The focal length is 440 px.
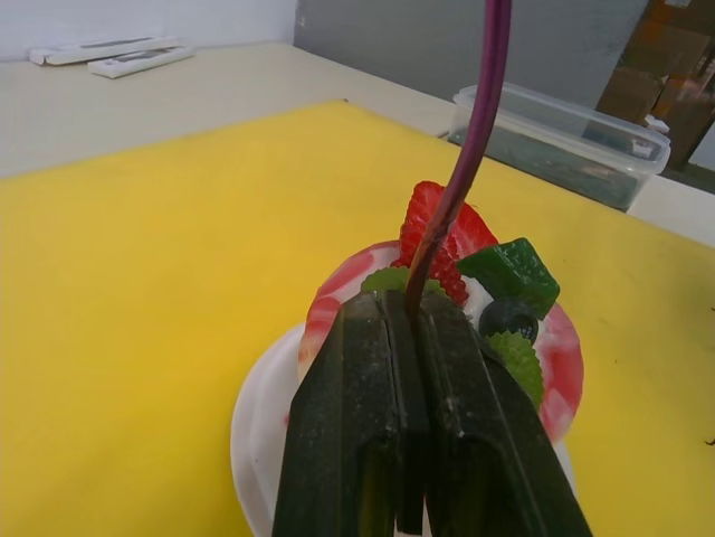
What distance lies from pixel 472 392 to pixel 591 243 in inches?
12.64

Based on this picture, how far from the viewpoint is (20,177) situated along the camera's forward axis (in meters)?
0.26

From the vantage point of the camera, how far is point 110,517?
0.413 ft

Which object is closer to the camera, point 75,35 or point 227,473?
point 227,473

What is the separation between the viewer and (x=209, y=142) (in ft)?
1.16

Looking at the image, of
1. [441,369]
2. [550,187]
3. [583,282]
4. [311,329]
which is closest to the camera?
[441,369]

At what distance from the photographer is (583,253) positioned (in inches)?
12.55

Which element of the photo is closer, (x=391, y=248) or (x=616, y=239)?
(x=391, y=248)

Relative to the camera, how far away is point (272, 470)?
5.32 inches

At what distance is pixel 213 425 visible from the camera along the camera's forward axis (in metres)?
0.15

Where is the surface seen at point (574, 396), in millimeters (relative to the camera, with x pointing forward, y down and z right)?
(115, 33, 56)

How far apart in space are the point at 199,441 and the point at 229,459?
12 millimetres

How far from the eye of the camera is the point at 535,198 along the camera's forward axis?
38.4cm

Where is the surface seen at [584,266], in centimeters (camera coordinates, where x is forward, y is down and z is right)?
(30.2, -0.2, 15.4)

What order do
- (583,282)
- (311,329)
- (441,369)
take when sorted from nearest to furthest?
(441,369), (311,329), (583,282)

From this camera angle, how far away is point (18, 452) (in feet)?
0.45

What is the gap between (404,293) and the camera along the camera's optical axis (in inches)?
3.39

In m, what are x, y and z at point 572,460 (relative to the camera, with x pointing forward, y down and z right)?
(0.167, 0.072, 0.081)

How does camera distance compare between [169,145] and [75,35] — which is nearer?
[169,145]

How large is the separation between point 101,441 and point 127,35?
0.57 metres

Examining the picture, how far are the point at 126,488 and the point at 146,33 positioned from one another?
602 mm

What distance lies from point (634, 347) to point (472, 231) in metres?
0.17

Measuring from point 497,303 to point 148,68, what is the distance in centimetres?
54.7
